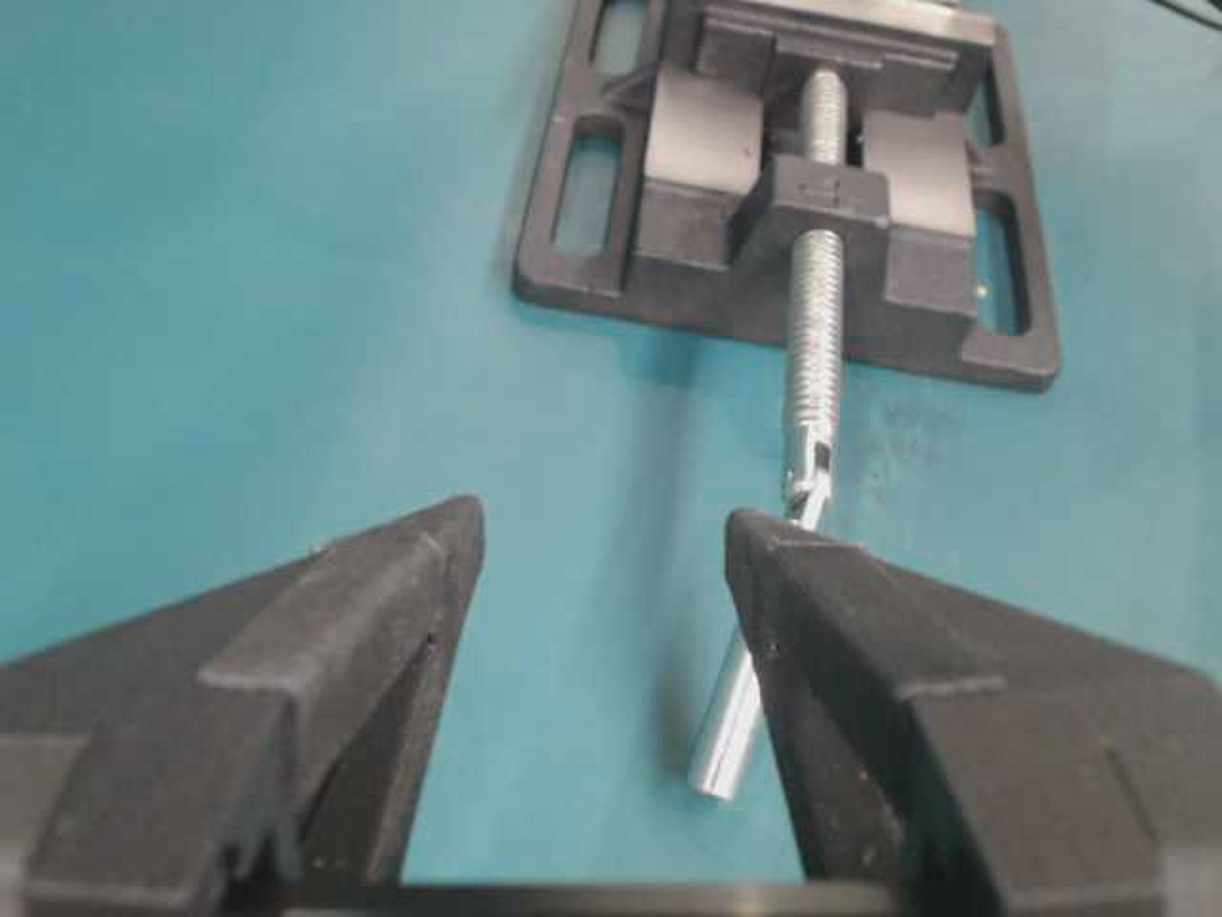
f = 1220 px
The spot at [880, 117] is 1.1 inches above the tabletop.
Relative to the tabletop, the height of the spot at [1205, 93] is 0.0 inches.
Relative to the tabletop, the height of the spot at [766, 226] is 1.6 inches.
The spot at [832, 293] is 1.6 inches above the tabletop.
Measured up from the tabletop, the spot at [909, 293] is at 0.9 inches.
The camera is 10.0 inches above the tabletop.
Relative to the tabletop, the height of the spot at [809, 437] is 1.6 inches.
